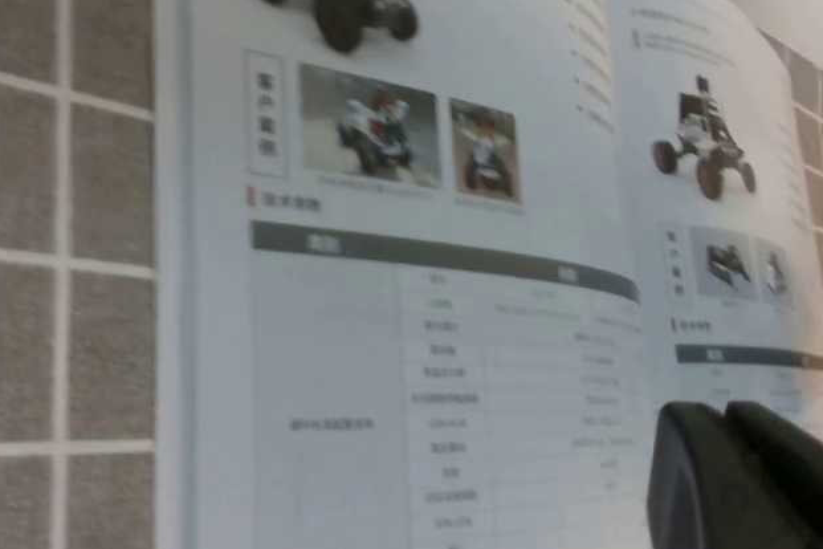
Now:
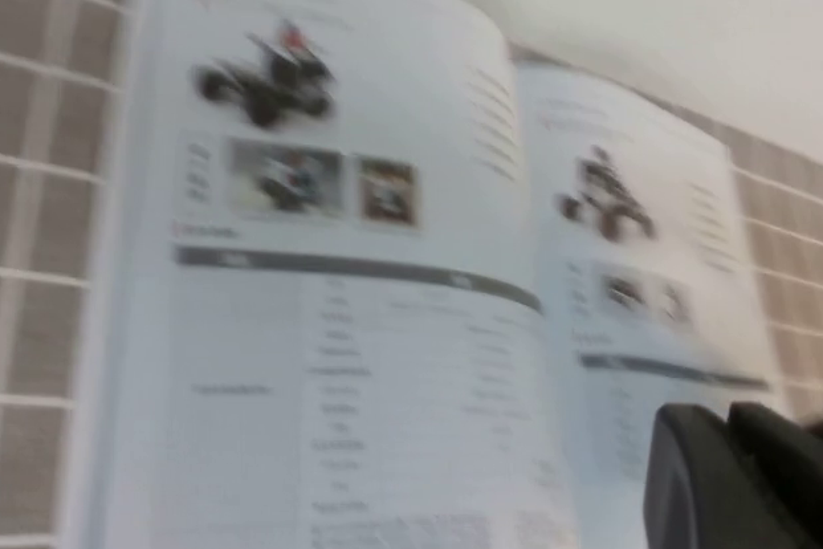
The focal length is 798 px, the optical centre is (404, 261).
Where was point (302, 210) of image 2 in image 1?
[394, 174]
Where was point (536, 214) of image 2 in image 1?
[634, 169]
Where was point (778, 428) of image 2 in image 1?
on the gripper
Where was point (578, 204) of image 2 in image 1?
[675, 153]
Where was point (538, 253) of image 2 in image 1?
[635, 219]
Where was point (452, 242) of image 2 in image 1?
[559, 214]
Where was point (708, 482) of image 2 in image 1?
on the gripper
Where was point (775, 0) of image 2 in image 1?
out of view
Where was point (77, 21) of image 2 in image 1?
out of view
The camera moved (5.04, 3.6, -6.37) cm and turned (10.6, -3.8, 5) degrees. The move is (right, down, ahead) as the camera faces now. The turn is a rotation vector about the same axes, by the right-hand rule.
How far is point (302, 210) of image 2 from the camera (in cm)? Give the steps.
Same point in image 1: (394, 174)
Lens distortion: small
Without the rotation = (394, 174) rotated by (-10.6, 3.8, -5) degrees = (446, 321)
Parallax in x = 446 − 302 = 144 px
Pixels from centre = 446 − 404 = 42 px
Depth = (focal length × move right − pixels from centre × move ahead) / parallax = (798 × 5.04 − 42 × (-6.37)) / 144 = (4021.92 − (-267.54)) / 144 = 4289.46 / 144 = 29.8 cm
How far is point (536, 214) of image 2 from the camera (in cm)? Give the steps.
Same point in image 1: (634, 169)
Lens distortion: small
Without the rotation = (634, 169) rotated by (-10.6, 3.8, -5) degrees = (688, 294)
Parallax in x = 688 − 536 = 152 px
Pixels from centre = 688 − 404 = 284 px
Depth = (focal length × move right − pixels from centre × move ahead) / parallax = (798 × 5.04 − 284 × (-6.37)) / 152 = (4021.92 − (-1809.08)) / 152 = 5831 / 152 = 38.4 cm
